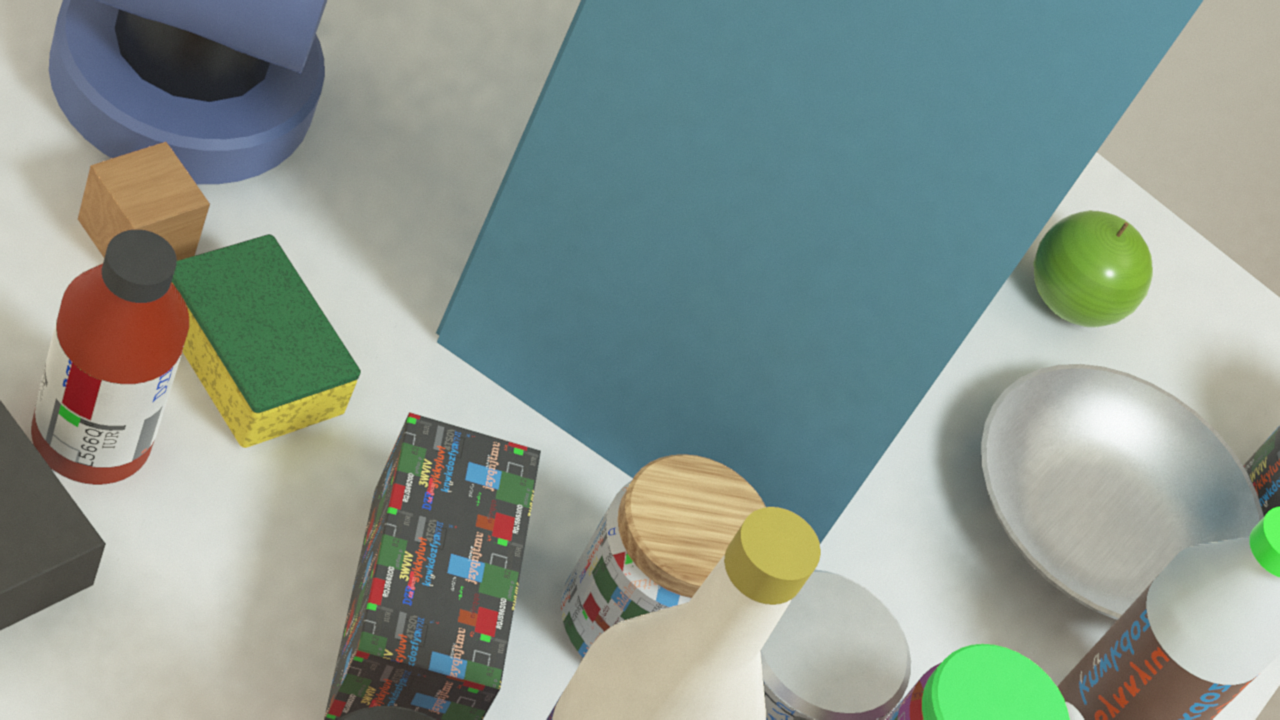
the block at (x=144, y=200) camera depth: 122 centimeters
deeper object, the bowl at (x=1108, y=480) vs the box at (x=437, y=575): the bowl
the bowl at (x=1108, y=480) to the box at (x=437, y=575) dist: 43 centimeters
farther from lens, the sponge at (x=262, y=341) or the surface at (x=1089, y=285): the surface at (x=1089, y=285)
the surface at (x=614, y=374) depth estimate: 123 centimeters
